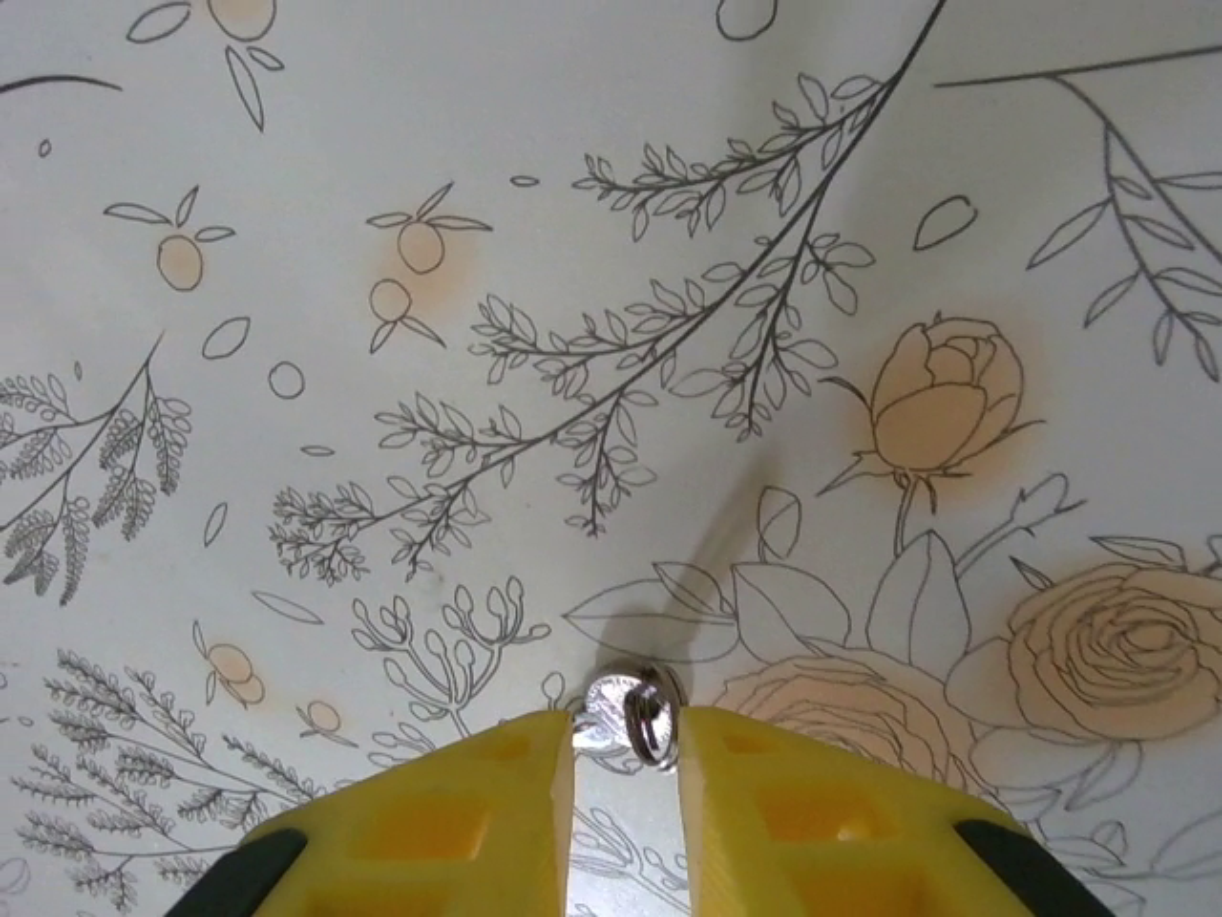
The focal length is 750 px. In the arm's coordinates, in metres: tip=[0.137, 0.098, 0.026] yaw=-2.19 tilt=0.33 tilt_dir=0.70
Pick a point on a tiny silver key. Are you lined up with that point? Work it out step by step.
Tiny silver key: at (621, 711)
Spot straight below the gripper: (663, 657)
Gap right in the picture ≈ -0.007 m
Gap up in the picture ≈ -0.011 m
Picture right, in the arm's axes = (cos(yaw), sin(yaw)) = (cos(-2.19), sin(-2.19)) = (-0.580, -0.814)
Picture up, in the arm's axes = (-sin(yaw), cos(yaw)) = (0.814, -0.580)
Move = gap right × picture right + gap up × picture up = -0.007 × (-0.580, -0.814) + (-0.011) × (0.814, -0.580) = (-0.005, 0.012) m
Target = tip + move = (0.137, 0.098) + (-0.005, 0.012) = (0.132, 0.110) m
Distance to move = √((-0.005)² + 0.012²) = 0.013 m
Lined up (within 0.02 m)? 0.013 < 0.02, so yes
